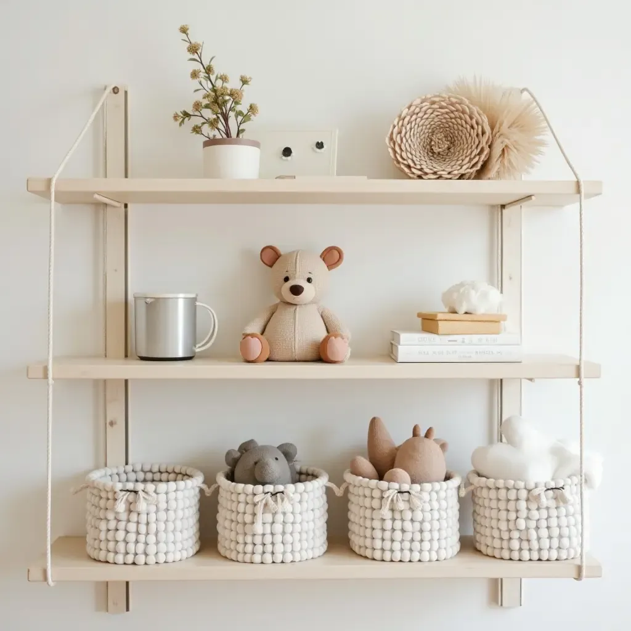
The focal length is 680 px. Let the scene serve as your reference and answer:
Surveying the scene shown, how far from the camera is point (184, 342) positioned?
112cm

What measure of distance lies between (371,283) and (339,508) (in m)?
0.41

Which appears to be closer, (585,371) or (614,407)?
(585,371)

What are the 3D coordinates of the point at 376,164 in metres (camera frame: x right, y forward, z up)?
(0.11, 1.23, 0.27)

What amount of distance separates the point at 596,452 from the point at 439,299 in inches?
15.7

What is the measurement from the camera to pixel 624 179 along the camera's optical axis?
1248mm

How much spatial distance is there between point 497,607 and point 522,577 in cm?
21

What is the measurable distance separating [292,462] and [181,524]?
0.21 meters

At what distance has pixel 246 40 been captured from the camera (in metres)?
1.23

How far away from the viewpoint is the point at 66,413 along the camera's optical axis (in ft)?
4.05

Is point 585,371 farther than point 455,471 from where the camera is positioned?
No

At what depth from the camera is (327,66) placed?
4.04 feet

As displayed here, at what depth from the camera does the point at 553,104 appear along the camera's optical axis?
124 centimetres

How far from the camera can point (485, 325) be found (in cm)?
111

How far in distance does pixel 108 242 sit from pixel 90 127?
21cm

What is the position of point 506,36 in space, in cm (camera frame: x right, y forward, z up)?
(35, 124, 51)

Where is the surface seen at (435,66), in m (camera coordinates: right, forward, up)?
(0.22, 1.24, 0.45)

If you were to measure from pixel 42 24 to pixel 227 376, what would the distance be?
0.73 metres

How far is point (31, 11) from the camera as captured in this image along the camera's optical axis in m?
1.22

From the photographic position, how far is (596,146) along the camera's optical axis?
4.08 ft
